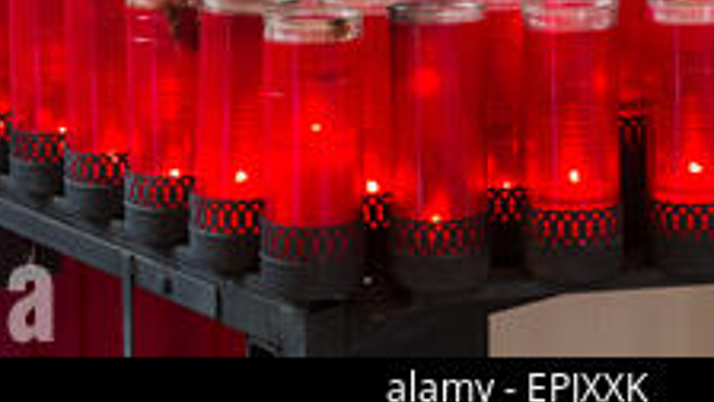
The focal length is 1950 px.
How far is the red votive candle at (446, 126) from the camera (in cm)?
175.9
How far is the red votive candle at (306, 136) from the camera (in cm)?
174.7
